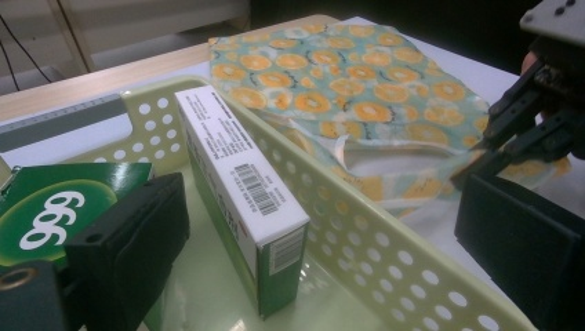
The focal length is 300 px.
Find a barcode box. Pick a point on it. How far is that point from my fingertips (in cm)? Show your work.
Where the fingertips would meet: at (318, 185), depth ≈ 11.4 cm
Barcode box: at (257, 213), depth ≈ 14.1 cm
Forward = object depth - fingertip depth = 14.1 - 11.4 = 2.7 cm
Right of the fingertips ≈ -2.6 cm
Down from the fingertips ≈ 1.5 cm
Straight-line distance = √(forward² + right² + down²) = √(2.7² + (-2.6)² + 1.5²) = 4.0 cm
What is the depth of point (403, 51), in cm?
52.2
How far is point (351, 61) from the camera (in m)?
0.481
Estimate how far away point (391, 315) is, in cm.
18.6
